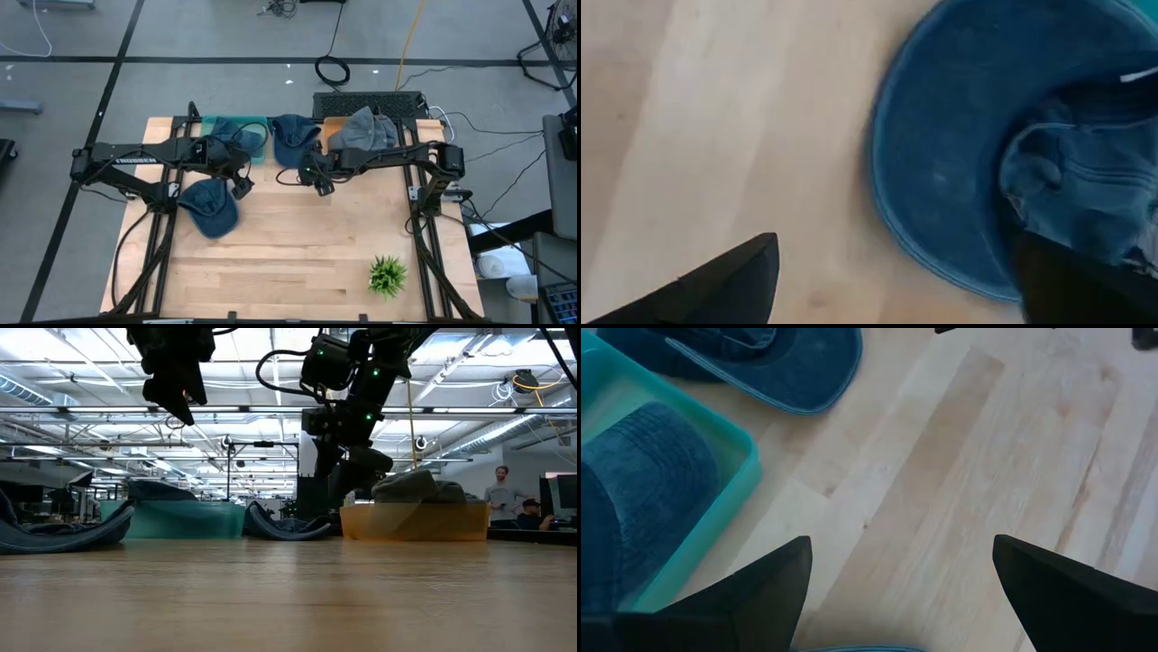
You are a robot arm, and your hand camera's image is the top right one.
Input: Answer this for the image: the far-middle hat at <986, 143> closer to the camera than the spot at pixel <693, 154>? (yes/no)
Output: no
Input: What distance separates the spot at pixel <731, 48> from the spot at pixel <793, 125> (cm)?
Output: Straight line: 4.1 centimetres.
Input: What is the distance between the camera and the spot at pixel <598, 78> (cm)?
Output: 13.7 centimetres or so.
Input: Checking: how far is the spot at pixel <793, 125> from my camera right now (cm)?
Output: It's roughly 17.8 centimetres from the lens.
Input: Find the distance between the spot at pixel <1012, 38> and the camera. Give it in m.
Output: That's 0.206 metres.
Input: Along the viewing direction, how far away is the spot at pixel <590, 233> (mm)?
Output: About 139 millimetres.
